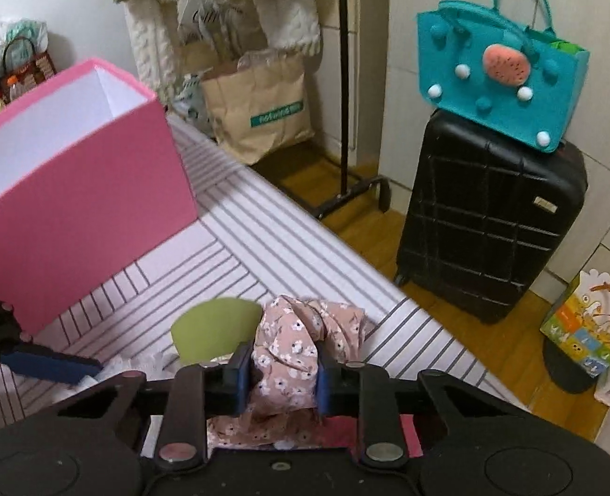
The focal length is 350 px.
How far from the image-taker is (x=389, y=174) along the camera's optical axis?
1.046m

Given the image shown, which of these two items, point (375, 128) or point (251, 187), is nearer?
point (251, 187)

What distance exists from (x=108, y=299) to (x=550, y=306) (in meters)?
1.130

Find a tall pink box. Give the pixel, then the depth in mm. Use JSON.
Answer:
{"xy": [74, 210], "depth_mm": 179}

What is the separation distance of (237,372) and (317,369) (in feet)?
0.092

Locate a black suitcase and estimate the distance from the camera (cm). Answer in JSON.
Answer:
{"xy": [488, 228], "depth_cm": 64.4}

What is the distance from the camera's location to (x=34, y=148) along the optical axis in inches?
11.01

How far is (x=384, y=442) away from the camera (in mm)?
62

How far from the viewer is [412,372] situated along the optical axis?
0.597 feet

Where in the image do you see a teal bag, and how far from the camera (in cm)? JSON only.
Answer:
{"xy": [497, 73], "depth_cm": 44.8}

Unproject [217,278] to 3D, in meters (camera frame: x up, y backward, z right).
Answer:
(-0.020, -0.226, -0.057)

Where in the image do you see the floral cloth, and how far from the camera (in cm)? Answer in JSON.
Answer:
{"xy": [286, 356], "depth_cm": 12.3}

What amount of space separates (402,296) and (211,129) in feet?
3.721

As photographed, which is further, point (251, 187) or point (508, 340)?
point (508, 340)

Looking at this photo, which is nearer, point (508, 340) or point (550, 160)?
point (550, 160)

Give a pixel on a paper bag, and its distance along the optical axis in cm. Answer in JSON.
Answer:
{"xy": [257, 106], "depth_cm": 97.2}

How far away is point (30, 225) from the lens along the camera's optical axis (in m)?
0.160

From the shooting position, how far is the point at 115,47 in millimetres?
1098

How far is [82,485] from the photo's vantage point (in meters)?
0.039

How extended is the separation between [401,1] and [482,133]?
381 millimetres

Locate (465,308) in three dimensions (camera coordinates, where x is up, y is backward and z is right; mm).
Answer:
(-149, -834, 420)

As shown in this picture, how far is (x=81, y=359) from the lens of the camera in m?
0.151
